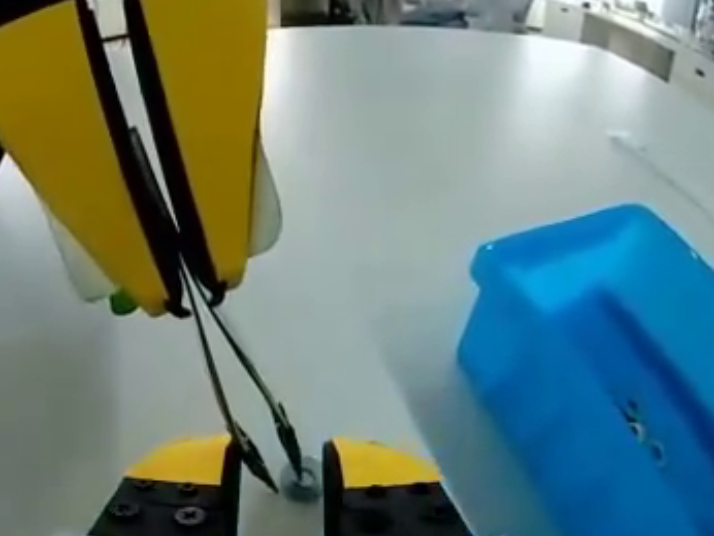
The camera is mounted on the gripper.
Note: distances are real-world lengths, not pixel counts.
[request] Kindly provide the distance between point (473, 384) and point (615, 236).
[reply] 4.0 inches
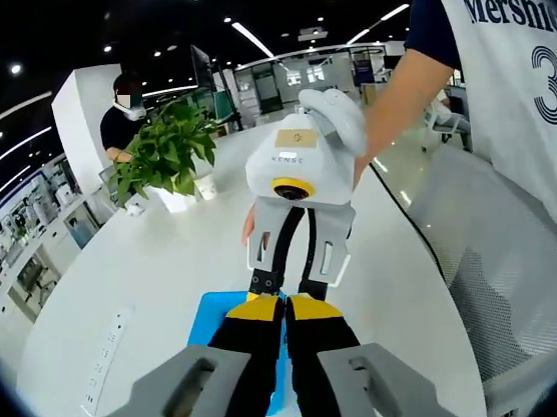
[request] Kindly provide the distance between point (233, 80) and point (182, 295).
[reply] 233.1 inches
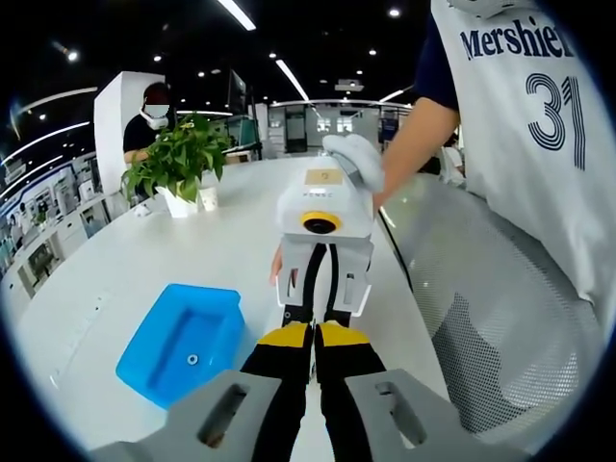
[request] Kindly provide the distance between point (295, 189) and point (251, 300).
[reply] 8.4 inches
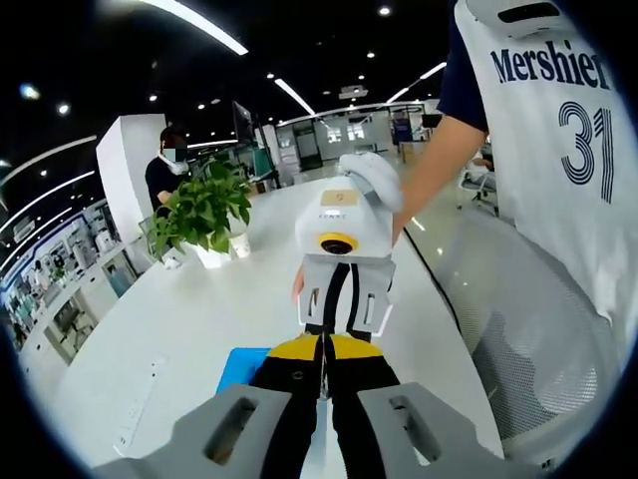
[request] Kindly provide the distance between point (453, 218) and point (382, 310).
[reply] 104.2 inches
